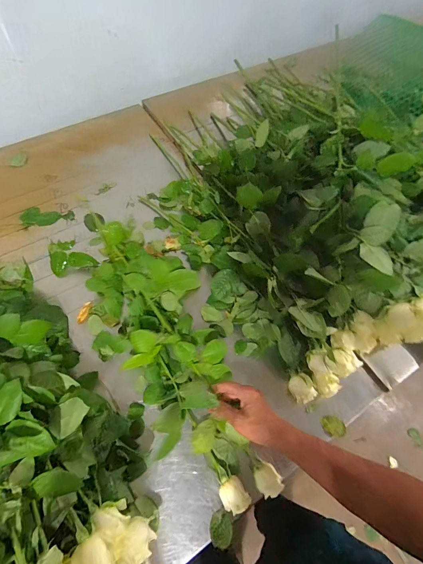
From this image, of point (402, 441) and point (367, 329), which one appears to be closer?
point (367, 329)

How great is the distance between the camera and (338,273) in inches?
22.74

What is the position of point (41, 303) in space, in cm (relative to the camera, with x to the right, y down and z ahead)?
(-31.7, 4.1, 57.5)

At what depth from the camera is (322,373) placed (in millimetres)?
536

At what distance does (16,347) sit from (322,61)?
1140 millimetres

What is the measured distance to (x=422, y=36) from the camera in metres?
0.975

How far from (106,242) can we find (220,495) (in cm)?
50.3

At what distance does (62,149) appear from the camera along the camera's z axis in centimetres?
80.6

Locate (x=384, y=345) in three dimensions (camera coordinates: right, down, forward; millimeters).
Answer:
(338, 124, 605)

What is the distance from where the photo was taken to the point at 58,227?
690 mm

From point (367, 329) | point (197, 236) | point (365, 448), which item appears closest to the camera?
point (367, 329)

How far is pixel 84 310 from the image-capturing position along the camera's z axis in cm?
59.7

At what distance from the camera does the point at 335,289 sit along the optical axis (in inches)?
21.44

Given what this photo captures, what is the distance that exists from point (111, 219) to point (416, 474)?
4.550 ft

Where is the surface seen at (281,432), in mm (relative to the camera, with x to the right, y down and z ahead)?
(97, 210, 430)

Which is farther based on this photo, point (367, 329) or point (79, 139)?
point (79, 139)

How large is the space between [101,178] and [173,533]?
736 millimetres

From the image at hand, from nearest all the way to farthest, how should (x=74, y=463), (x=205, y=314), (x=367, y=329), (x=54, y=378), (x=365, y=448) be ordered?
(x=74, y=463) → (x=54, y=378) → (x=367, y=329) → (x=205, y=314) → (x=365, y=448)

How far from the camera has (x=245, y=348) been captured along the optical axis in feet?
1.945

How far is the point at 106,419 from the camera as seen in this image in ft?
1.566

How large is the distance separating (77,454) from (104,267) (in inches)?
12.70

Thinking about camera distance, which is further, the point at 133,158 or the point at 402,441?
the point at 402,441

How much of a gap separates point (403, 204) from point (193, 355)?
480mm
